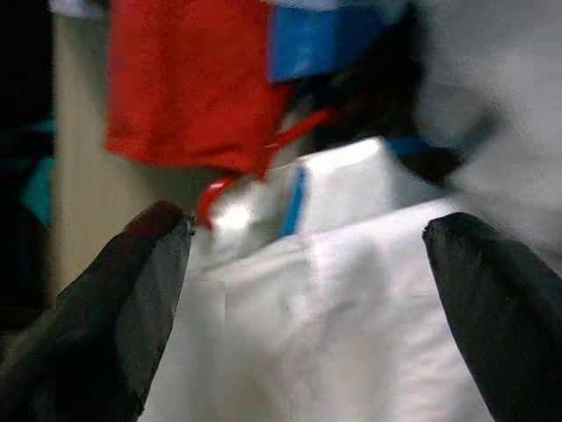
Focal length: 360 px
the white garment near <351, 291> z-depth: 15.2cm.
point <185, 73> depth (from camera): 13.2cm.
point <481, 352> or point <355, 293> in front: Point <481, 352>.
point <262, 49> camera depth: 13.9cm.
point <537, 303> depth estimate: 6.0cm.
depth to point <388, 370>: 17.2cm.
